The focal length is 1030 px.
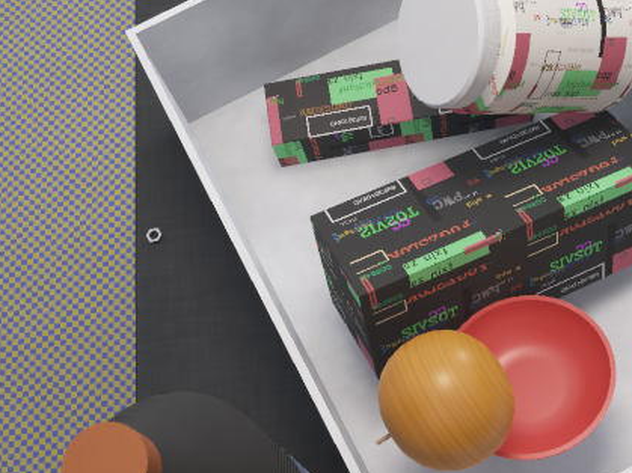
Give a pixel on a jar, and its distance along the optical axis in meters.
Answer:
[521, 36], 0.523 meters

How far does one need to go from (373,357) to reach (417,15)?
0.637ft

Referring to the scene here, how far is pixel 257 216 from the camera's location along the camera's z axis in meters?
0.726

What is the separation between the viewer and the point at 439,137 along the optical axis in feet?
2.373

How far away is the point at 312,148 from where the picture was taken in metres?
0.715

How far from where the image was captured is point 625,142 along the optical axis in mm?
606

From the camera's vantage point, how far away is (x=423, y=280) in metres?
0.571

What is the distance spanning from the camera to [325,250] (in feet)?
1.987

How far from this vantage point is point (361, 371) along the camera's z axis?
67.2cm

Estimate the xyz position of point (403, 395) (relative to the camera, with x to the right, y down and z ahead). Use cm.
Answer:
(4.4, 8.0, 51.8)

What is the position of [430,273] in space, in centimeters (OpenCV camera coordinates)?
(6.3, 2.0, 56.9)

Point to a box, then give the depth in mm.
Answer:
(490, 229), 576 mm

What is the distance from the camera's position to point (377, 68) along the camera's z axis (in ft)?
2.340
